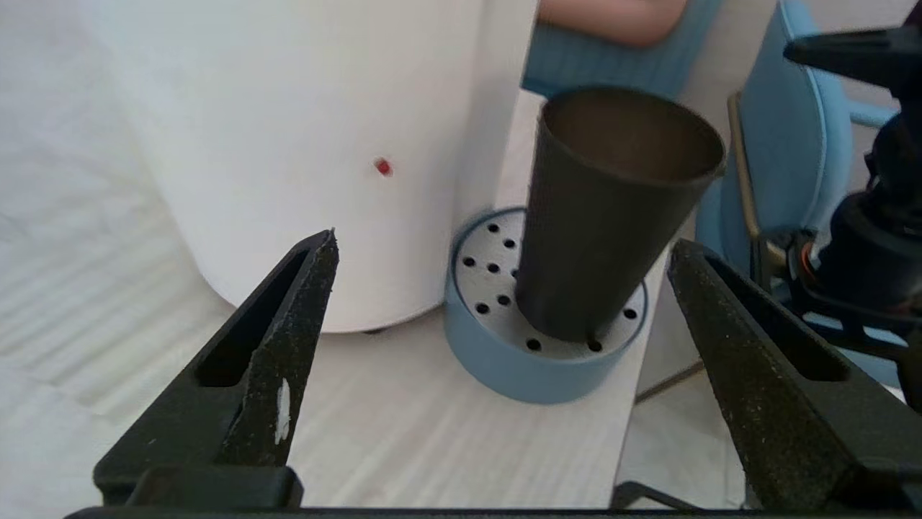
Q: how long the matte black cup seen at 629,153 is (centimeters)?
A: 12.1 centimeters.
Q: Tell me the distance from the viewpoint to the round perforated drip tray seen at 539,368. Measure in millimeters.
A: 257 millimeters.
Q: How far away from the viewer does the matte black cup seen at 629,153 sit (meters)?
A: 0.226 meters.
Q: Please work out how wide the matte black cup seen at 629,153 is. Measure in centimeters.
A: 6.4 centimeters.
